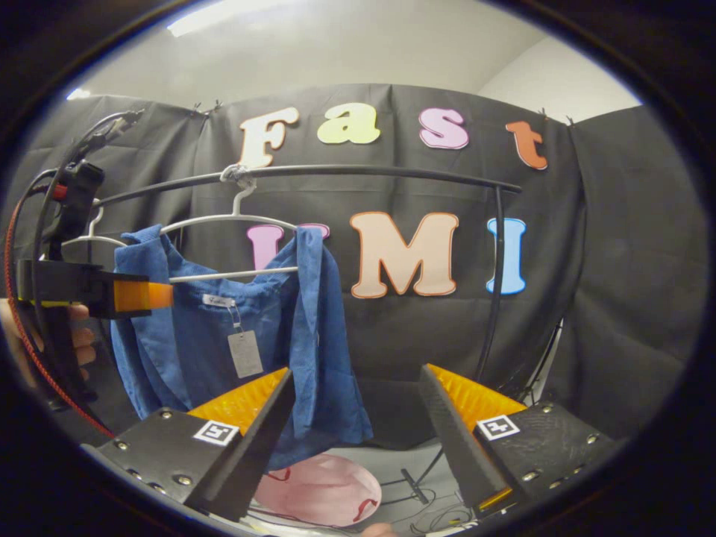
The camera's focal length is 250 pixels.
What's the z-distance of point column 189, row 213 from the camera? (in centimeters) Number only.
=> 80
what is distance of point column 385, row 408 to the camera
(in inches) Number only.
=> 32
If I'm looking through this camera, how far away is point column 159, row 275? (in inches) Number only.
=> 8
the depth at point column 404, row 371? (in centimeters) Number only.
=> 79
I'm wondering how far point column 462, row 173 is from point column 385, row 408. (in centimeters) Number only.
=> 106
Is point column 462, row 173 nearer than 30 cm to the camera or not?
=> No.
